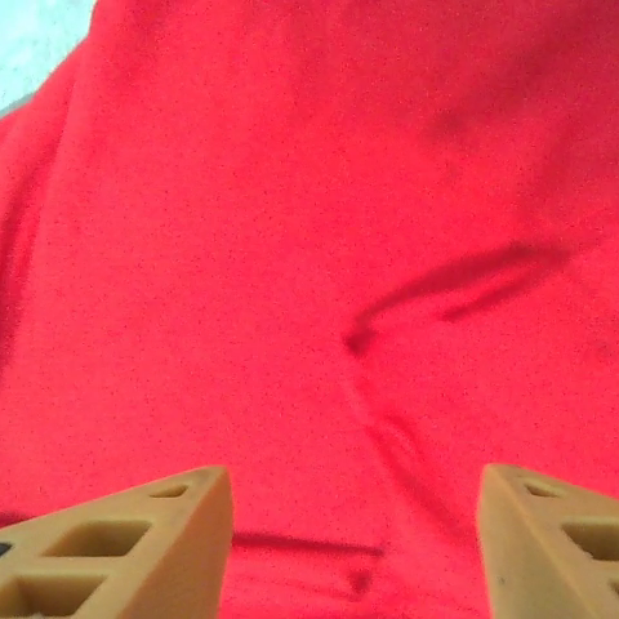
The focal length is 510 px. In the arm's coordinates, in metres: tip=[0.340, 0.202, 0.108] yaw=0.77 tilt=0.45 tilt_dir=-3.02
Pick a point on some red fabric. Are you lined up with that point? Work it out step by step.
Red fabric: at (351, 254)
Going straight down, the gripper lands at: (451, 355)
Error right in the image ≈ -0.036 m
Error up in the image ≈ 0.035 m
Image right, in the arm's axes = (cos(yaw), sin(yaw)) = (cos(0.77), sin(0.77)) = (0.718, 0.696)
Image up, in the arm's axes = (-sin(yaw), cos(yaw)) = (-0.696, 0.718)
Move = error right * image right + error up * image up = -0.036 * (0.718, 0.696) + 0.035 * (-0.696, 0.718) = (-0.050, 0.000) m
Goal = tip + move = (0.340, 0.202) + (-0.050, 0.000) = (0.290, 0.202) m
Length of the move = sqrt((-0.050)^2 + 0.000^2) = 0.050 m
Lined up (within 0.02 m)? 0.050 >= 0.02, so no
